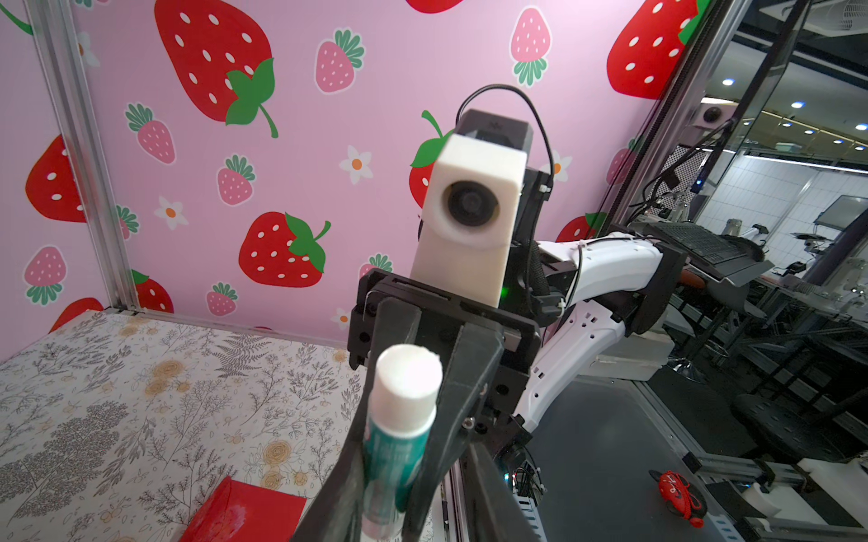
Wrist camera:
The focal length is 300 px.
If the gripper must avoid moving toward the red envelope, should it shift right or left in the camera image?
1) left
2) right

2) right

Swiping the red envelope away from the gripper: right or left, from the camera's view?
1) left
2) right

1) left

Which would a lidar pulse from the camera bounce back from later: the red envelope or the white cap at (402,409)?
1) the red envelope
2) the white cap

1) the red envelope

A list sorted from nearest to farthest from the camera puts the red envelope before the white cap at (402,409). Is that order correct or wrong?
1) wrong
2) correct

1) wrong

